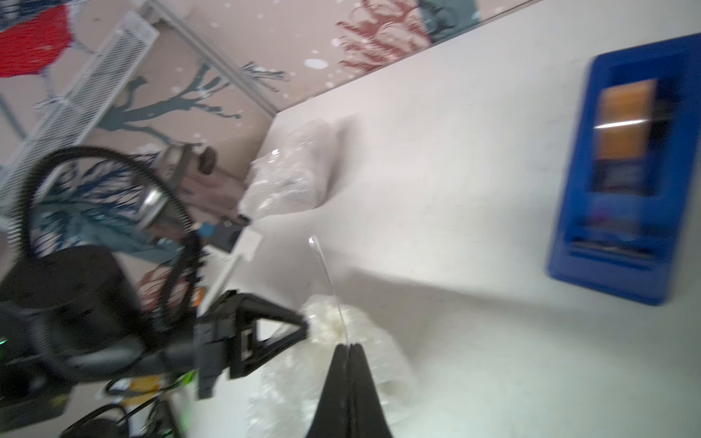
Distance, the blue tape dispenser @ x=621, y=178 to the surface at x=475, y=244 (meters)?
About 0.113 m.

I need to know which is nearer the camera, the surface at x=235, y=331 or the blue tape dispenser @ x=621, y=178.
Pretty sure it's the blue tape dispenser @ x=621, y=178.

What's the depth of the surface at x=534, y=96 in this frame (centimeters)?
About 27.1 cm from the camera.

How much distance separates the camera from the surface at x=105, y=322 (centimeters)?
I'd say 18.6 cm.

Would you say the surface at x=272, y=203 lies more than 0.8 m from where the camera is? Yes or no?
No

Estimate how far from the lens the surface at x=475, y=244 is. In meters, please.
Maybe 0.247 m.

